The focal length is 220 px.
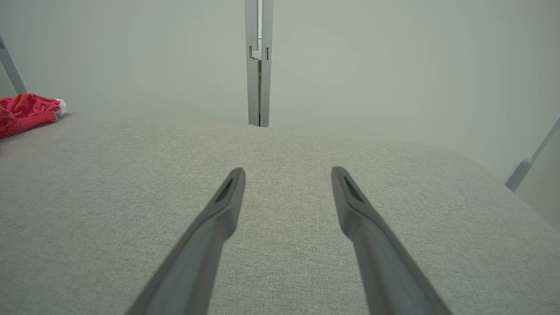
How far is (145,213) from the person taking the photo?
9.58 inches

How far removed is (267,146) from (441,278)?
29.1 centimetres

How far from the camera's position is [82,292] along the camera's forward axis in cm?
17.7

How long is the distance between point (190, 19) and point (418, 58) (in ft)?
2.288

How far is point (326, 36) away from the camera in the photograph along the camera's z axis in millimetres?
629

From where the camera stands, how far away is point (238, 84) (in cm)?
73.6

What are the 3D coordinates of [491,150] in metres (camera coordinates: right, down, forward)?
(0.746, -0.023, 0.734)

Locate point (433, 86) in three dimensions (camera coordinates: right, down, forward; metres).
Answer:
(0.476, -0.218, 0.658)

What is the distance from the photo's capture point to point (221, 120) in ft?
2.658

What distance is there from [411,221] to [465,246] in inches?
2.30

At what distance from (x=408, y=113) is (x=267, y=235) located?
68.7cm

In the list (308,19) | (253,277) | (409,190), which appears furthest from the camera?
(308,19)

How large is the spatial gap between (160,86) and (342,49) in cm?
63.5

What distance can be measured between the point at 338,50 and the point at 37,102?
29.26 inches

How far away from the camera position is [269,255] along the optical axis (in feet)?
0.698

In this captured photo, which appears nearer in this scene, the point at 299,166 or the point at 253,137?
the point at 299,166

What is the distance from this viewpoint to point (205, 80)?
29.24 inches

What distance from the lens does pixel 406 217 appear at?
266 millimetres

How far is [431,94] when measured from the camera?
0.669 m

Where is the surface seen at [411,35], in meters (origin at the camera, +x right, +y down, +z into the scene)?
(0.374, -0.344, 0.599)

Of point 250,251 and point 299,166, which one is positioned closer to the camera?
point 250,251

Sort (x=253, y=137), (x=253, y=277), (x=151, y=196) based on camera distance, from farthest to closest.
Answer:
1. (x=253, y=137)
2. (x=151, y=196)
3. (x=253, y=277)

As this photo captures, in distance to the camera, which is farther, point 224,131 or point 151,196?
point 224,131
